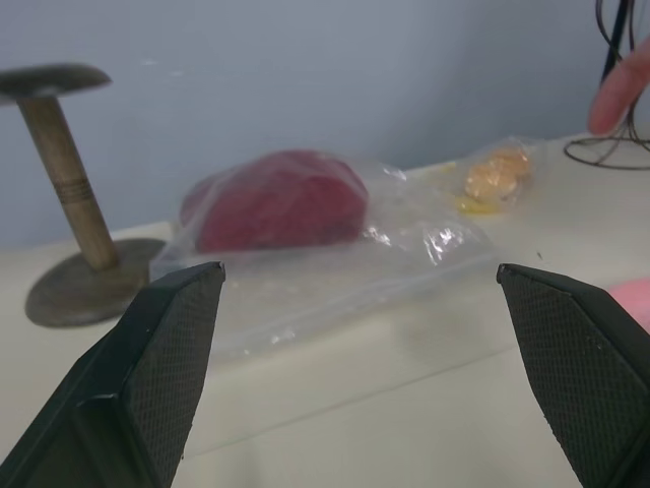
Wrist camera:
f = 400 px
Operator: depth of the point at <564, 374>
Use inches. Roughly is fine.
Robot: 3
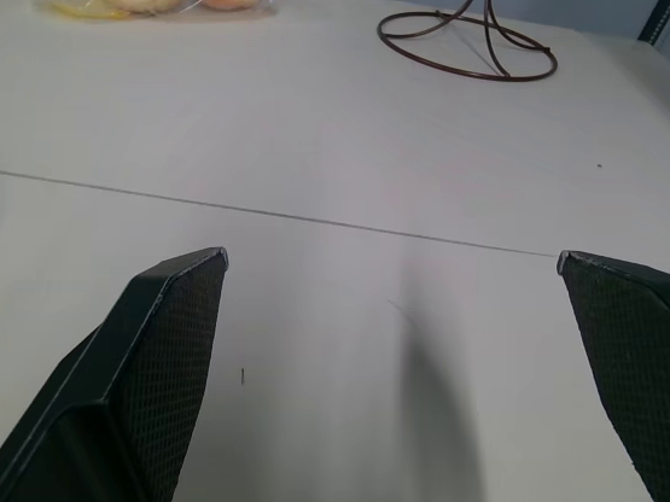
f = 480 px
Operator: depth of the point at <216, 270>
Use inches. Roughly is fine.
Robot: 4
